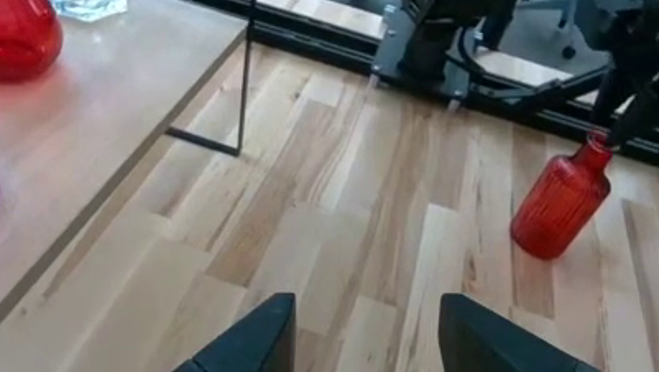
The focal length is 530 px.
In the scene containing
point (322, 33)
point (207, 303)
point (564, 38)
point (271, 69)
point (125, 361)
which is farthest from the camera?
point (564, 38)

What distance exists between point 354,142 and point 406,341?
255 mm

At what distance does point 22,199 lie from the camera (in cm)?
27.7

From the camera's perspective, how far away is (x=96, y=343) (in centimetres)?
37.7

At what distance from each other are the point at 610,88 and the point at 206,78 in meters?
0.331

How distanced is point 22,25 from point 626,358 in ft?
1.741

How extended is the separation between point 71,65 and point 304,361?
26.9cm

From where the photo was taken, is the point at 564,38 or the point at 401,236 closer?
the point at 401,236

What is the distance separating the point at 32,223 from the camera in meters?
0.268

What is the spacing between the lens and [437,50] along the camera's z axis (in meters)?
0.675

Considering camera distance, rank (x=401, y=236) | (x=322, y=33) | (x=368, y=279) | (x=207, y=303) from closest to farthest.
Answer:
(x=207, y=303) → (x=368, y=279) → (x=401, y=236) → (x=322, y=33)

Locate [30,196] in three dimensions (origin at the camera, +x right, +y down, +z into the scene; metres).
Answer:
(-0.158, 0.006, 0.279)

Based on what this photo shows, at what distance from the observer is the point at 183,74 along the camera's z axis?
1.268ft

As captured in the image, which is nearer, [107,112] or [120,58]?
[107,112]

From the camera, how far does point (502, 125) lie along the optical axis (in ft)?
2.275

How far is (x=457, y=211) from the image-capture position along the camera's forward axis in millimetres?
556

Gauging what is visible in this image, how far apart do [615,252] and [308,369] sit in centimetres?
36.2

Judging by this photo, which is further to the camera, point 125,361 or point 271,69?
point 271,69

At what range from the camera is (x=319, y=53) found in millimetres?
719

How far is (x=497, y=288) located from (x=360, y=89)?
0.319 m

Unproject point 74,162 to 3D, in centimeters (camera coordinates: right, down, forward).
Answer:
(-14.5, -1.3, 30.4)

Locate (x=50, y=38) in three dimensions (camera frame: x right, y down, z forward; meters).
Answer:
(-0.181, -0.095, 0.349)

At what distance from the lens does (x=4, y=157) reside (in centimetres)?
29.5
